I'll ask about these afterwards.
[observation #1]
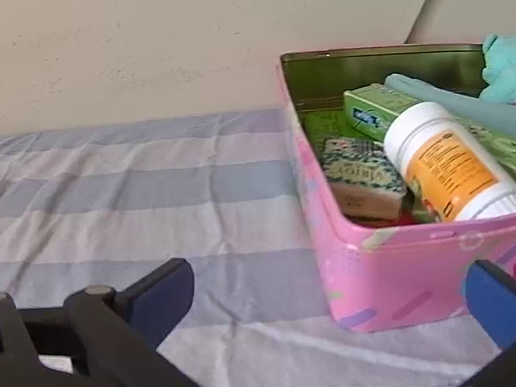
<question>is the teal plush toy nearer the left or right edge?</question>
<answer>Right.</answer>
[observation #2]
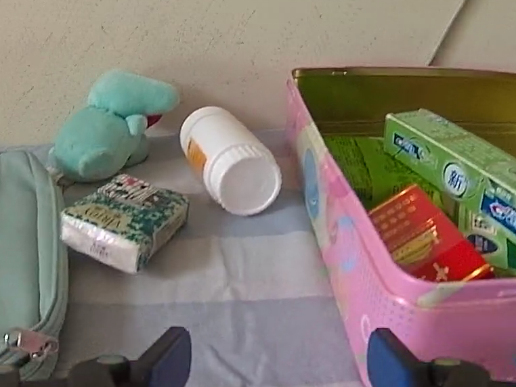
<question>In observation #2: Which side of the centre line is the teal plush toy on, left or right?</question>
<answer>Left.</answer>
